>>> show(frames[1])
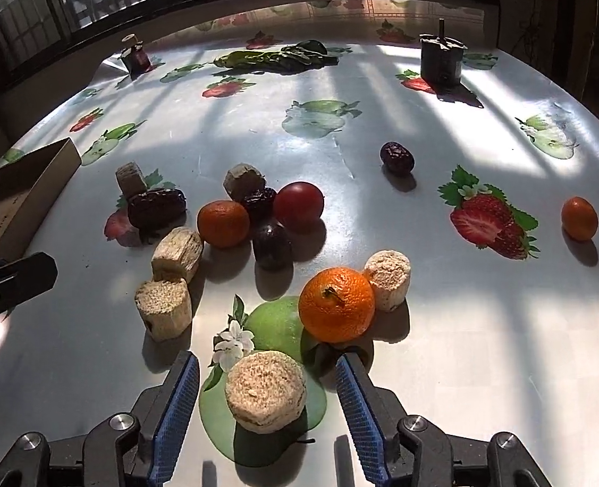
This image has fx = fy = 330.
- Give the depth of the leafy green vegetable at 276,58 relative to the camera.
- 42.2 centimeters
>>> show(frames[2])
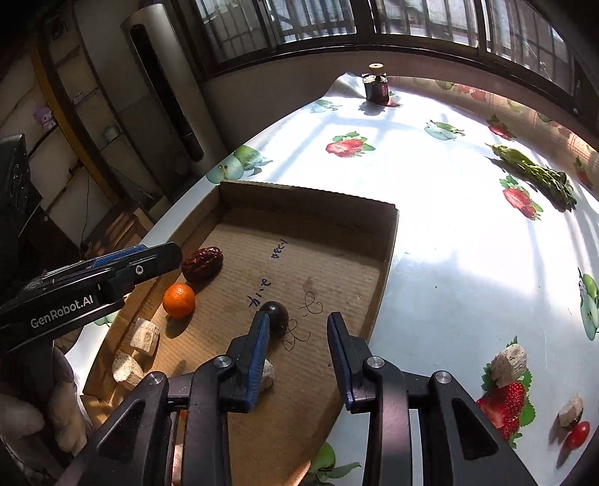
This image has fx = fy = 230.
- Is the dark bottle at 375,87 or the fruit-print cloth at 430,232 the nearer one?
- The fruit-print cloth
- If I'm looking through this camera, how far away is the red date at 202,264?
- 20.1 centimeters
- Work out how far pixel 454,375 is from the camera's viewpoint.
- 11.6 centimeters
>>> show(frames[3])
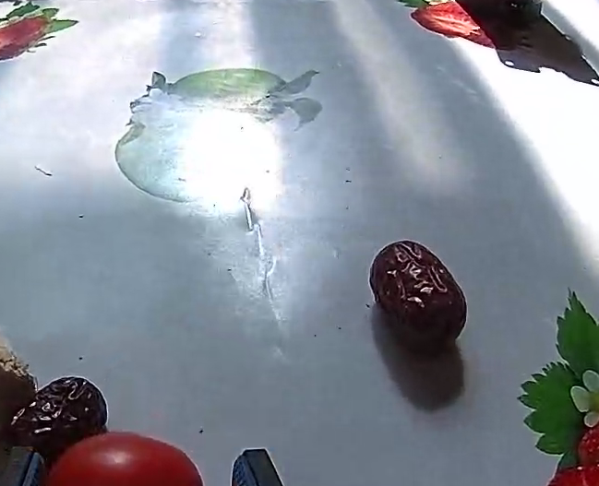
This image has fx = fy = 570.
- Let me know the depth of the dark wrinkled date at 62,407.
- 11.6 centimeters
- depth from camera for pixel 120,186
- 19.0 centimeters
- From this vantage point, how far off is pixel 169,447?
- 10.6 centimeters
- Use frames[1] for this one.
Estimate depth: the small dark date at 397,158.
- 22.2 centimeters
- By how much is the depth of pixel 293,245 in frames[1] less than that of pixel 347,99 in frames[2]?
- 23.6 centimeters
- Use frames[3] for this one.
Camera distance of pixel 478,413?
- 13.4 centimeters
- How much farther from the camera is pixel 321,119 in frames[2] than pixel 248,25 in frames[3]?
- 10.5 centimeters
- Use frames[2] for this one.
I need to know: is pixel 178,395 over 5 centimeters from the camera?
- Yep
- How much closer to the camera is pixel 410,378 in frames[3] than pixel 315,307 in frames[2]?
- 3.0 centimeters
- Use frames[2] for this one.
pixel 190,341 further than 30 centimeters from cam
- Nope
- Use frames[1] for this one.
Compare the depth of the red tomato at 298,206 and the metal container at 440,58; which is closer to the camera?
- The red tomato
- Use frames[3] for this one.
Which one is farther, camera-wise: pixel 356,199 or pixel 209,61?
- Pixel 209,61
